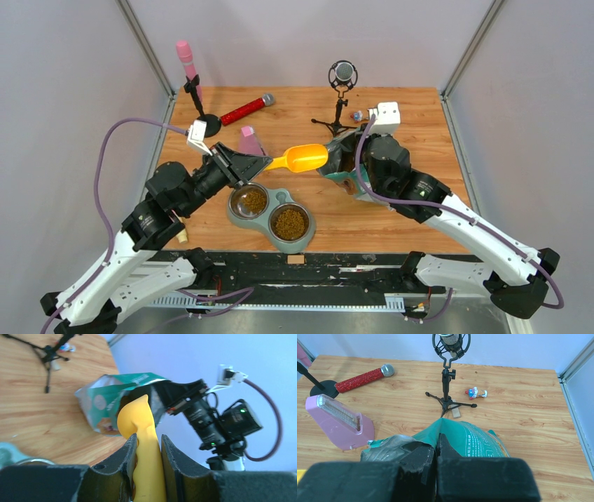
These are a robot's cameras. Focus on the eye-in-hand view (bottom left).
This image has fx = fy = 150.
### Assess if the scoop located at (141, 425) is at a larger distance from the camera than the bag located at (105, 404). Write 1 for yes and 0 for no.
0

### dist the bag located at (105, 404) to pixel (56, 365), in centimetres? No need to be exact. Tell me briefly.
Close to 30cm.

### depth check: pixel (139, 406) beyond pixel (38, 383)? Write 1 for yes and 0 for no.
0

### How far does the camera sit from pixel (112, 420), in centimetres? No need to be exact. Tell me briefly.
It's 38cm away.

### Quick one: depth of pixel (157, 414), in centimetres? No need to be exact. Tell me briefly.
Its depth is about 37cm.

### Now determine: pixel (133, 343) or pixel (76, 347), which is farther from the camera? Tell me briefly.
It would be pixel (133, 343).

